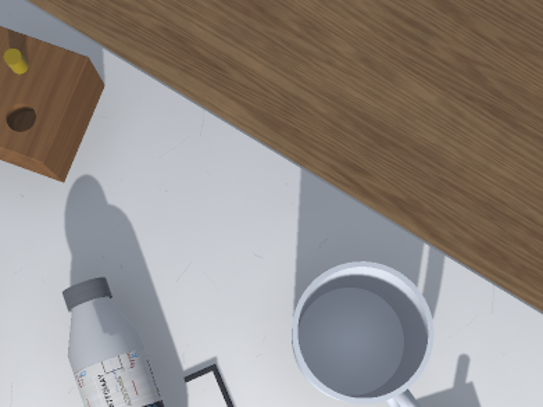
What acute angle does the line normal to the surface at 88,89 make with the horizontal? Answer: 0 degrees
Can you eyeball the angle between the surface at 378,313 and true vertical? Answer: 90 degrees
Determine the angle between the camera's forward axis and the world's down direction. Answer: 12 degrees
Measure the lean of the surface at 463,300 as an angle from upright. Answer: 90 degrees
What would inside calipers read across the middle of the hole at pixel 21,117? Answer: 0.02m
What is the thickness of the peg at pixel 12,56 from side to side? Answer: 0.01m
